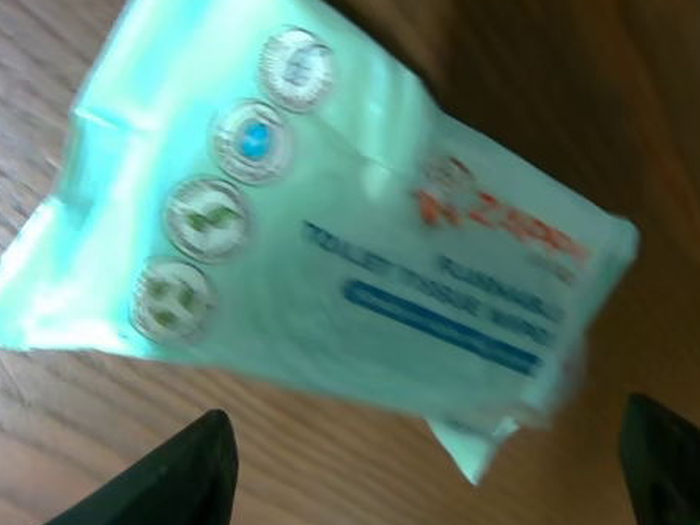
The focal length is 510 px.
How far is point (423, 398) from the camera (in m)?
0.11
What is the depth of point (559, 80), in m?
0.14
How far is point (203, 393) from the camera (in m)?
0.13
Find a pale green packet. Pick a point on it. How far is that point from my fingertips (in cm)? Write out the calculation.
Where the fingertips would meet: pixel (414, 447), depth ≈ 9.5 cm
Pale green packet: pixel (288, 233), depth ≈ 9.3 cm
Forward = object depth − fingertip depth = 9.3 − 9.5 = -0.2 cm
Right of the fingertips ≈ -2.3 cm
Down from the fingertips ≈ -4.0 cm
Distance = √(forward² + right² + down²) = √((-0.2)² + (-2.3)² + (-4.0)²) = 4.6 cm
